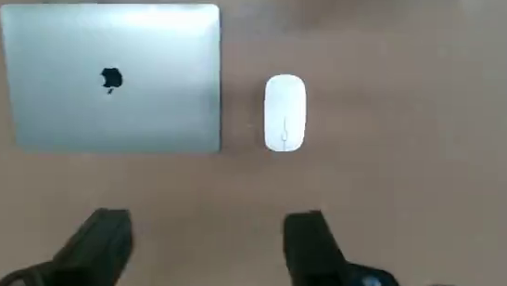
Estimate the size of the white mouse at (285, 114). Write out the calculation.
Physical size ≈ 11.1 cm
Edges: (285, 74), (285, 150)
Size in pixels = 150 − 74 = 76 px
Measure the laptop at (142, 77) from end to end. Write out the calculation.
Physical size ≈ 30.7 cm
Edges: (7, 77), (220, 77)
Size in pixels = 220 − 7 = 213 px
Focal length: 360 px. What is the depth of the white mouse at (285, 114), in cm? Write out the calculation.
Distance from the camera = focal length × physical size / size in pixels = 360 × 11.1 / 76 = 52.6 cm
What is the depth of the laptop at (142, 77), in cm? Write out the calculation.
Distance from the camera = focal length × physical size / size in pixels = 360 × 30.7 / 213 = 51.9 cm
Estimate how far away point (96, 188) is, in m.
0.552
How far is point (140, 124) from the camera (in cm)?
52.5
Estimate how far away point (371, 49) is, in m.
0.507
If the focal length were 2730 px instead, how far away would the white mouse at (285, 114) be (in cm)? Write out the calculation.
Distance from the camera = focal length × physical size / size in pixels = 2730 × 11.1 / 76 = 398.7 cm
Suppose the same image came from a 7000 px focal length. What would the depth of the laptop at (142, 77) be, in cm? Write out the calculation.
Distance from the camera = focal length × physical size / size in pixels = 7000 × 30.7 / 213 = 1008.9 cm
